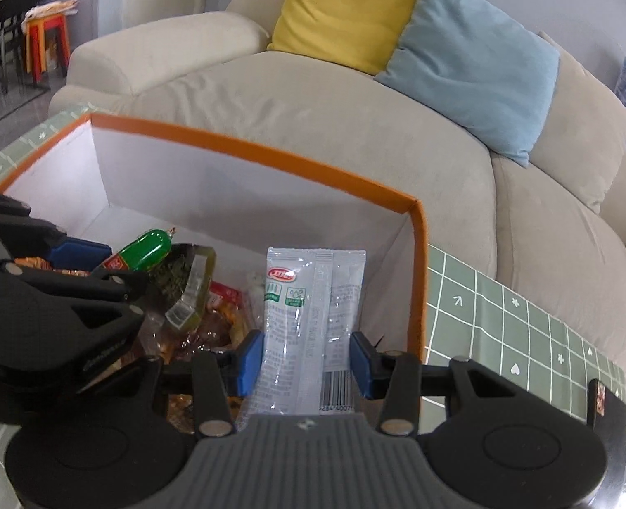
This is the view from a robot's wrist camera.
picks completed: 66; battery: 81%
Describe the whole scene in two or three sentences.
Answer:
An open box with white inner walls and an orange rim sits on a green gridded cloth, holding a white sachet and several other small packaged items. Black gripper parts with blue tips reach in from the bottom and left of the view. Behind the box is a beige sofa with yellow, light blue and beige cushions.
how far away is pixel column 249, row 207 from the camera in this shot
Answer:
In this image, the depth of pixel column 249, row 207 is roughly 25.2 cm.
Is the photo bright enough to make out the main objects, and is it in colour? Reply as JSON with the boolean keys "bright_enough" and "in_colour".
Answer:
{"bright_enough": true, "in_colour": true}
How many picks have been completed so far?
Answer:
66 picks
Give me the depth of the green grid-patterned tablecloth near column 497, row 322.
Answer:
The distance between the lens and the green grid-patterned tablecloth near column 497, row 322 is 31.3 cm.
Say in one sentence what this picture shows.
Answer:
A black gripper with blue fingertips is at a white sachet in an orange-rimmed box of small packaged items, with a beige sofa behind.
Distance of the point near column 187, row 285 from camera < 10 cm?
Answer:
nope
